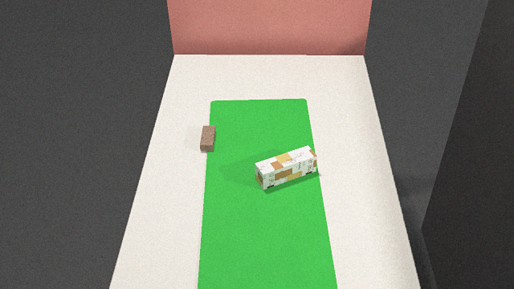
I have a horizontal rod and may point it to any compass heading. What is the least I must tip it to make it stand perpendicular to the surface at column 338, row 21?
0°
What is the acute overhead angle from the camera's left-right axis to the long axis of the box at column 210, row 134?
89°
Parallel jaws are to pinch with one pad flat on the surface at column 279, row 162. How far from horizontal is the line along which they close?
90°
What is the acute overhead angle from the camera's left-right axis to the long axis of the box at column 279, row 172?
26°
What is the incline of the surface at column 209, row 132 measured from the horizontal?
1°
